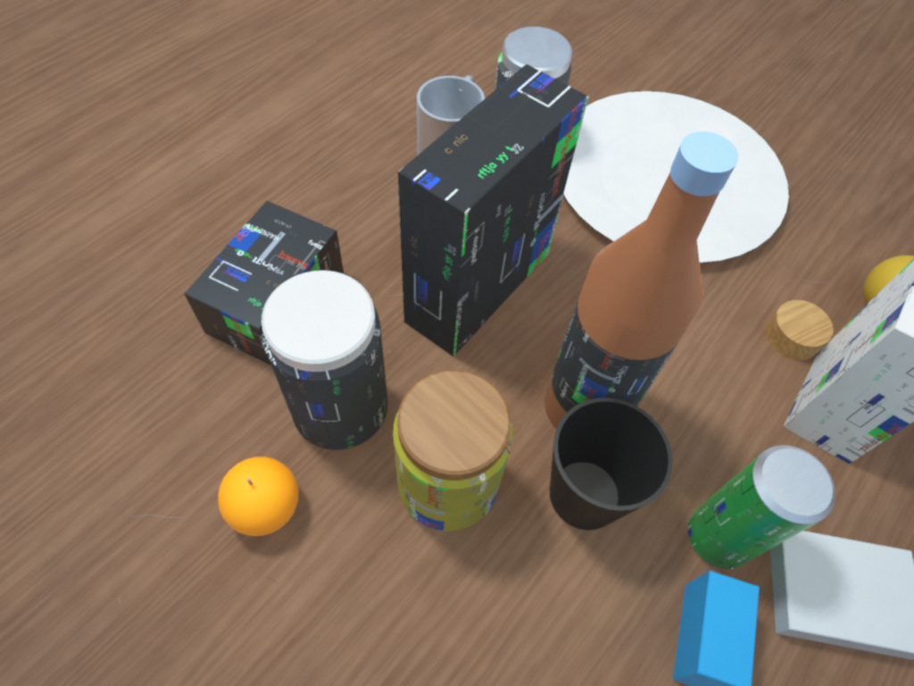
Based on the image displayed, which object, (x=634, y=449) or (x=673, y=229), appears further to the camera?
(x=634, y=449)

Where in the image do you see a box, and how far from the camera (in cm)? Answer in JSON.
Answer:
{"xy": [844, 593], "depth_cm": 50.5}

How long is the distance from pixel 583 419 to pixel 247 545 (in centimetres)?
28.1

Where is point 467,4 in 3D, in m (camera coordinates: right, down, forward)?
(0.014, -0.460, 0.907)

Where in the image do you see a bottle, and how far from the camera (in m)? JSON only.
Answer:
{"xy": [642, 288], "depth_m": 0.408}

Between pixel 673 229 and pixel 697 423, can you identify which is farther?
pixel 697 423

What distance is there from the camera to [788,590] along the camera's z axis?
1.653 feet

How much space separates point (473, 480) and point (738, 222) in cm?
44.9

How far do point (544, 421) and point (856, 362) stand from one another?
0.25m

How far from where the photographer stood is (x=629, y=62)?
2.814ft

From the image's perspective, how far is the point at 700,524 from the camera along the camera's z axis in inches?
20.40

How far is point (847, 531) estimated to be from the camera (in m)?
0.55

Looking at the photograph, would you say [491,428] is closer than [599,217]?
Yes

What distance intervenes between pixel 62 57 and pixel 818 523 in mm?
962

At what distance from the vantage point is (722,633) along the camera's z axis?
458 millimetres

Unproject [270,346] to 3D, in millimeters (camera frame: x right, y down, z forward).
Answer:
(-127, 2, 454)

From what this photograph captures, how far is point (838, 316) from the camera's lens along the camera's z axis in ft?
2.19

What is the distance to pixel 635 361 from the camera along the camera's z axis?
0.46m

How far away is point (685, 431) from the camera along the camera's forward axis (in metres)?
0.59
